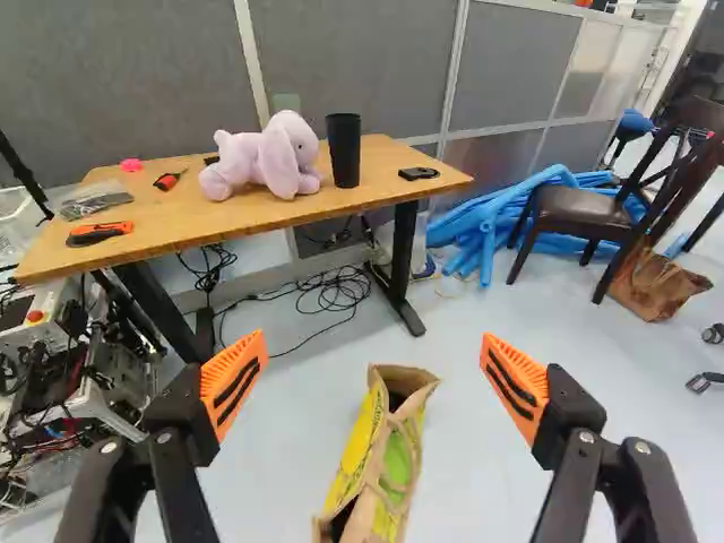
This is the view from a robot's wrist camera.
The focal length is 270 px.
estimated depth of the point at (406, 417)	713 millimetres
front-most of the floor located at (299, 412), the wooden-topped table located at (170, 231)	The wooden-topped table
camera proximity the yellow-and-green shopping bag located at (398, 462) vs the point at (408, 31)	The yellow-and-green shopping bag located at (398, 462)
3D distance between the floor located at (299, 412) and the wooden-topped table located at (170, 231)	720 millimetres
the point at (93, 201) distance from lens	627 millimetres
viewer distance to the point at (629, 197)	1412 millimetres
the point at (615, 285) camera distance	1403 millimetres
